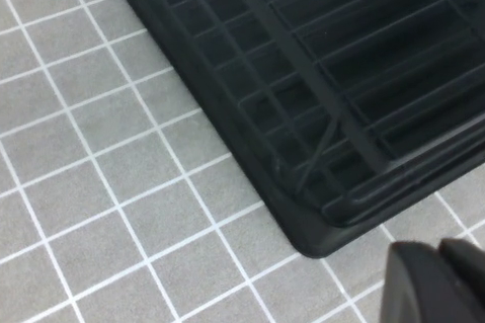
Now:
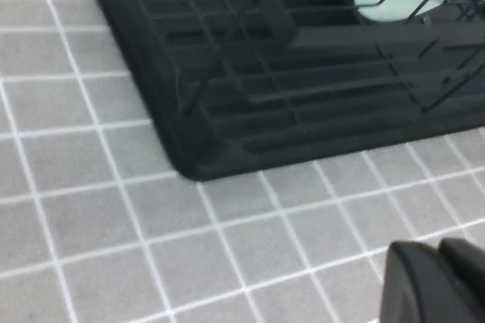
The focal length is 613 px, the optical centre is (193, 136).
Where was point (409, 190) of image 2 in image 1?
out of view
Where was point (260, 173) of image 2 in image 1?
[381, 226]
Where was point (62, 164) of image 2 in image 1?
[193, 278]
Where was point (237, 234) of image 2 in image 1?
[372, 303]
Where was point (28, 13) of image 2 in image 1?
[126, 122]
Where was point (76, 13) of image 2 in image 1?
[167, 102]
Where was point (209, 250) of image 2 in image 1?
out of view
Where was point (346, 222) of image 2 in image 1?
hidden
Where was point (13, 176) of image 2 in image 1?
[154, 306]
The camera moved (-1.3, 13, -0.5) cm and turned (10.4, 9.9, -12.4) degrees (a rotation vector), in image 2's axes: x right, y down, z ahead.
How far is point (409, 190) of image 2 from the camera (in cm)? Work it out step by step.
Same point in image 1: out of view, so can't triangulate
Depth by eye ≈ 47.4 cm
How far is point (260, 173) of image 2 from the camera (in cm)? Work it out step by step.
Same point in image 1: (381, 226)
Lens distortion: small
Corrected for the turn = (381, 226) rotated by (-10.4, -9.9, 12.4) degrees = (241, 366)
Shift in y = 366 − 173 = 193 px
Pixels from centre = 366 − 136 = 230 px
Depth = (focal length × move down − pixels from centre × move ahead) / shift = (613 × 13 − 230 × (-0.5)) / 193 = (7969 − (-115)) / 193 = 8084 / 193 = 41.9 cm
